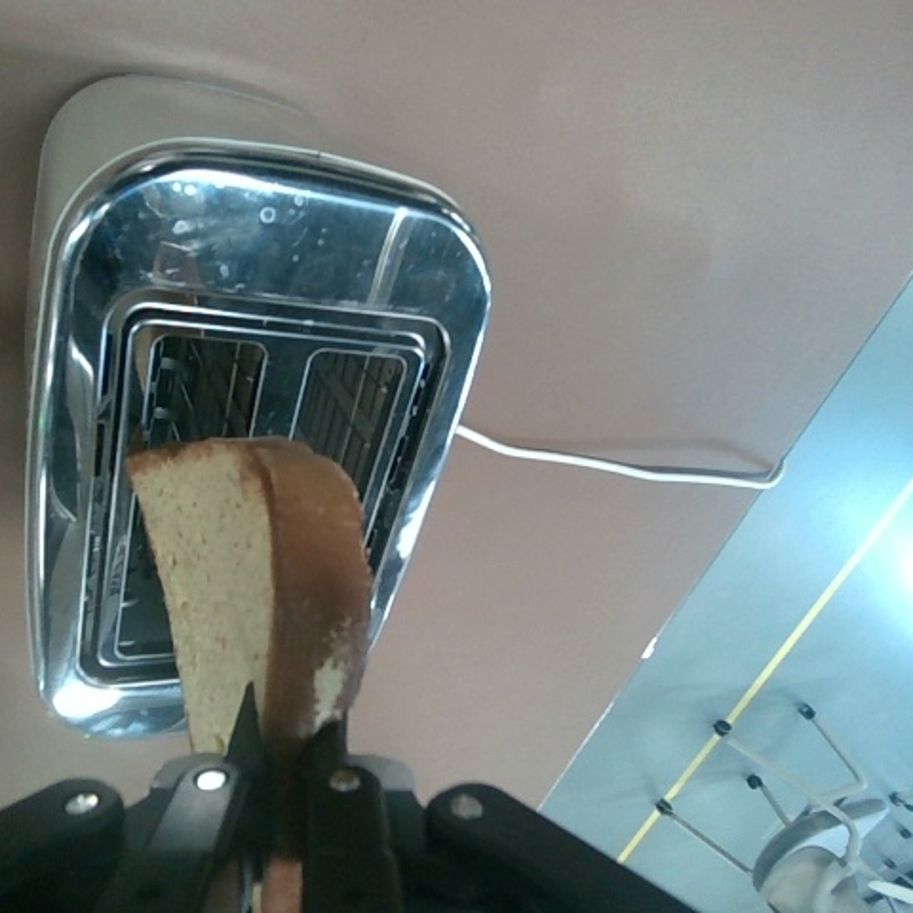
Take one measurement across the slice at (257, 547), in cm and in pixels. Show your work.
Actual span: about 6.3 cm
Edges: (232, 441), (304, 738)
Apparent span = sqrt((304 - 232)^2 + (738 - 441)^2) = 306 px
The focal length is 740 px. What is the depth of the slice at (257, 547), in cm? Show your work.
Depth = focal length * actual span / apparent span = 740 * 6.3 / 306 = 15.2 cm
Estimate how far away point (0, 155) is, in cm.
34.6
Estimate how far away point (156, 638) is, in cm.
30.4
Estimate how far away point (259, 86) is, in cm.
37.1
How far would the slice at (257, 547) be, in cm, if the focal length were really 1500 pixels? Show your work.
Depth = focal length * actual span / apparent span = 1500 * 6.3 / 306 = 30.9 cm
